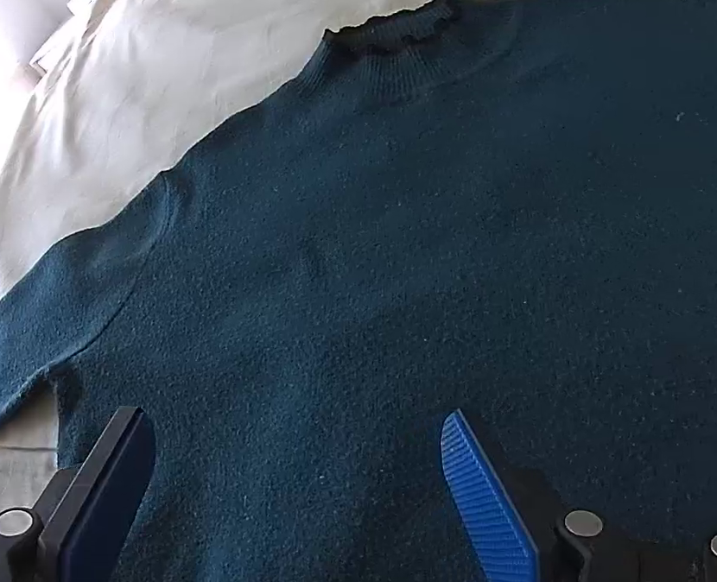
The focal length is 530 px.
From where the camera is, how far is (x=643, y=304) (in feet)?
0.633

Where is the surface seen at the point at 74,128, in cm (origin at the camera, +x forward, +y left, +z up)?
(58.8, 35.6, 20.7)

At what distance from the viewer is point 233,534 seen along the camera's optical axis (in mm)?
215

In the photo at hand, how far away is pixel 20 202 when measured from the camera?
20.89 inches

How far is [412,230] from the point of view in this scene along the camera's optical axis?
26.4 cm

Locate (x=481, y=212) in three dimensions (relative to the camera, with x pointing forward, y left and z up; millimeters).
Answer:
(251, -59, 37)

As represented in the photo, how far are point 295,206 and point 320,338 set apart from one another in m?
0.094

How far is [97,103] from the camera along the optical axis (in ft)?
1.967

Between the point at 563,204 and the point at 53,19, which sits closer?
the point at 563,204

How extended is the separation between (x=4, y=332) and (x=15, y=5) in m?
1.939

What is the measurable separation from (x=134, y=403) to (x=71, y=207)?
10.87 inches

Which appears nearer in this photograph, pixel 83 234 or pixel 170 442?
pixel 170 442

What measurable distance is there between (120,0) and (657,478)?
120.0cm

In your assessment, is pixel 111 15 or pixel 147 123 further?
pixel 111 15

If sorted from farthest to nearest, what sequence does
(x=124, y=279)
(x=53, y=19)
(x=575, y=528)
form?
(x=53, y=19)
(x=124, y=279)
(x=575, y=528)

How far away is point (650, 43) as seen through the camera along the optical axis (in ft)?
0.836

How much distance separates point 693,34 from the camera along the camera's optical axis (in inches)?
9.56

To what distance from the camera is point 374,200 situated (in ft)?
0.938

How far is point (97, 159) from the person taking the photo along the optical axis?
49.6cm

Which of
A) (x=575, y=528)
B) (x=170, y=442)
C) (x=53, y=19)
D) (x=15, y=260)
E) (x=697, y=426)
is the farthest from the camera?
(x=53, y=19)

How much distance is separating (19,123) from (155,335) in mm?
687

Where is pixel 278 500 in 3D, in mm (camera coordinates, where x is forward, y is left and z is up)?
(216, 33, -90)

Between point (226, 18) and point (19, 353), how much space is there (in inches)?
17.11
